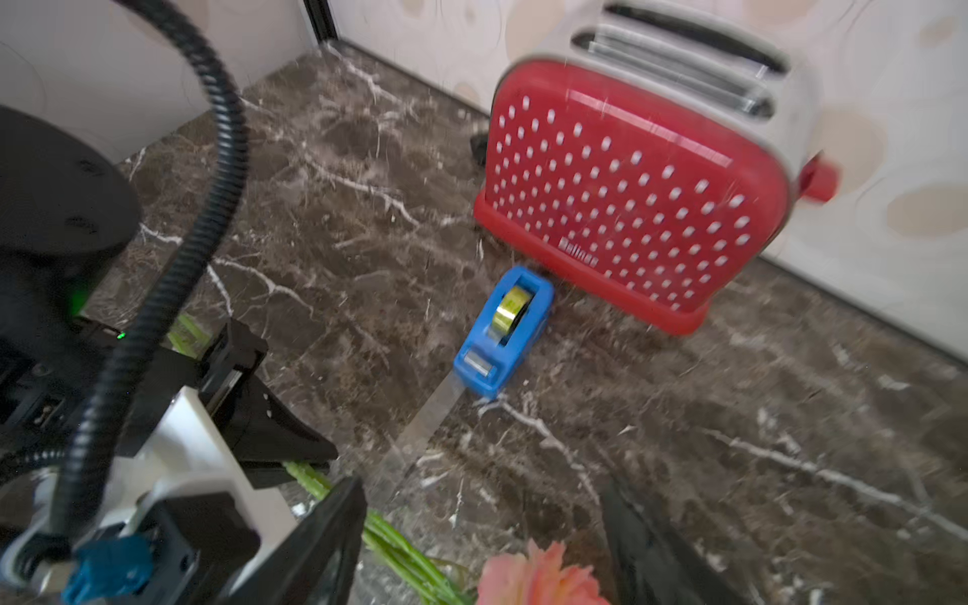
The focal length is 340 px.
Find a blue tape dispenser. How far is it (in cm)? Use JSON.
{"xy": [512, 320], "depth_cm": 30.7}
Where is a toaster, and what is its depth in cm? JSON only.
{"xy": [650, 167], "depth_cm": 24.7}
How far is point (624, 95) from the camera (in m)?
0.236
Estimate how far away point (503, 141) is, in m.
0.311
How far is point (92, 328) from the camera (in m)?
0.161
